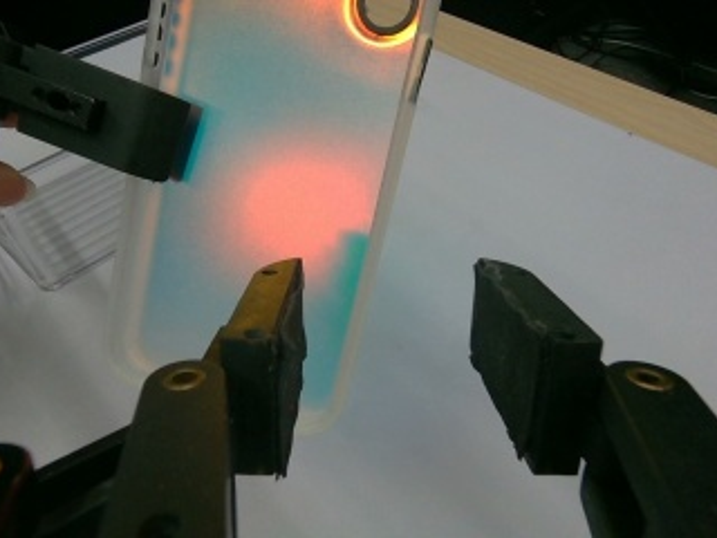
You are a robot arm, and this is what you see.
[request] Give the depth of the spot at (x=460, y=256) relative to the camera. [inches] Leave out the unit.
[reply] 10.8
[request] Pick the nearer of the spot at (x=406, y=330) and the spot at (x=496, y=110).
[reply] spot at (x=406, y=330)
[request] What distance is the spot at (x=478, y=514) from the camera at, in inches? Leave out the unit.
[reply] 7.5
